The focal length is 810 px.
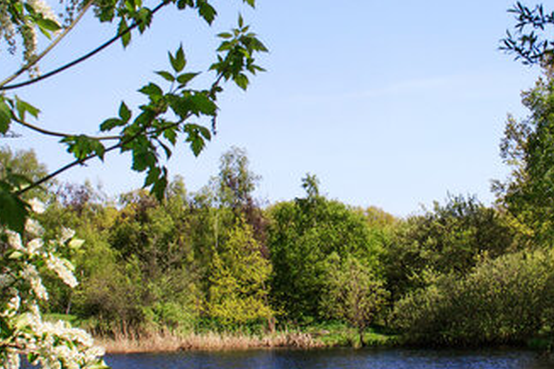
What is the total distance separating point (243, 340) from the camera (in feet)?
129

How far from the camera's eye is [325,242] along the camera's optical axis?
5019cm

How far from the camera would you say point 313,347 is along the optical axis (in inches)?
1485

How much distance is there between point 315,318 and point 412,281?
26.5 feet

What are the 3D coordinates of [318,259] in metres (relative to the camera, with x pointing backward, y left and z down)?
(-48.62, -2.57, 4.45)

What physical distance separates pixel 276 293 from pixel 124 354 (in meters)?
13.8

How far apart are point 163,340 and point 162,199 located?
38.6m

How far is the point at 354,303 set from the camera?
40771mm

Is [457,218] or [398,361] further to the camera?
[457,218]

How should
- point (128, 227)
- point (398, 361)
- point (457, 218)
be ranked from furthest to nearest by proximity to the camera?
point (128, 227) → point (457, 218) → point (398, 361)

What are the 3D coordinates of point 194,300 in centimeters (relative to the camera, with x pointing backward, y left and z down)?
(-4693, 452, 651)

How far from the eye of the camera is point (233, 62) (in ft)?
8.41

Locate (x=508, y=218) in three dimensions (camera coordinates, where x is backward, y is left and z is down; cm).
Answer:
(-3881, -1135, 167)

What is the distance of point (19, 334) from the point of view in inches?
130

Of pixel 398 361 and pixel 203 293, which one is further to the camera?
pixel 203 293

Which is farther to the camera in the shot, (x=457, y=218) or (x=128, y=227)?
(x=128, y=227)

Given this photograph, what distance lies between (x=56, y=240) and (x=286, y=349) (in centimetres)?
3518

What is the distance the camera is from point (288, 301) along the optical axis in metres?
49.5

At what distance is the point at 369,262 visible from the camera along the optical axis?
46.9 metres

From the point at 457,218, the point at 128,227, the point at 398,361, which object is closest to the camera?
the point at 398,361

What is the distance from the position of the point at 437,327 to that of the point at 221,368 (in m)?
10.5

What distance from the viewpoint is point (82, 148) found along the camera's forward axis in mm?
2094

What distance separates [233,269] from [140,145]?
46.1 meters
